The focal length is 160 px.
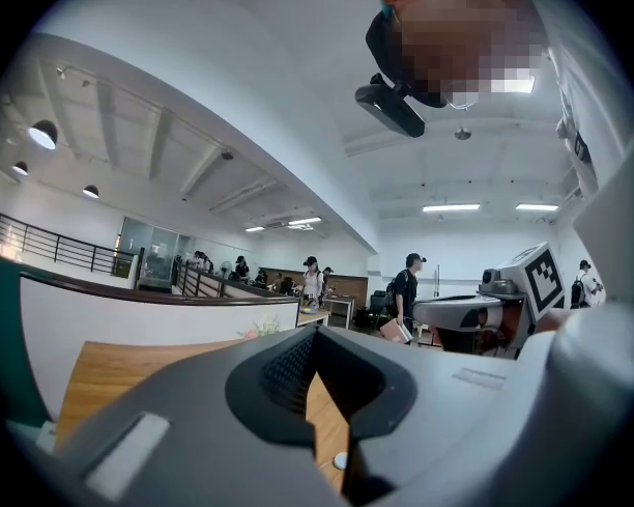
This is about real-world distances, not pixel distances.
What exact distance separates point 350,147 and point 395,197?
185.0 centimetres

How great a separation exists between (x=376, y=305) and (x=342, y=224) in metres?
2.576

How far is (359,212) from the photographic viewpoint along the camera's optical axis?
2951 mm

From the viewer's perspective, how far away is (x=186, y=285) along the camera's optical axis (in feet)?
11.086

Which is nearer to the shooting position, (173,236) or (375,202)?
(375,202)

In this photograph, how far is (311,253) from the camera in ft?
18.207

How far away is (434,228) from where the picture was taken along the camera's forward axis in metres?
3.906

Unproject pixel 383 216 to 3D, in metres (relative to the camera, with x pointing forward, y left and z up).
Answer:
(4.469, -2.023, 1.129)

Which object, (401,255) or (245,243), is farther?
(245,243)

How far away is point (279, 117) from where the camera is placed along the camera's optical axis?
3.793 feet

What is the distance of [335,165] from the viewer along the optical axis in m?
2.084

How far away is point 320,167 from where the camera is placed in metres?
1.752

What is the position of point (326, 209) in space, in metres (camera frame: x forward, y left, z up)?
(2.031, -0.132, 0.579)

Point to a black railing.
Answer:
(53, 250)

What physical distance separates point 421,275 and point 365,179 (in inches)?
117.06

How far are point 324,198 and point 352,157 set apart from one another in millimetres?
1408

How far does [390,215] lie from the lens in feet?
14.334
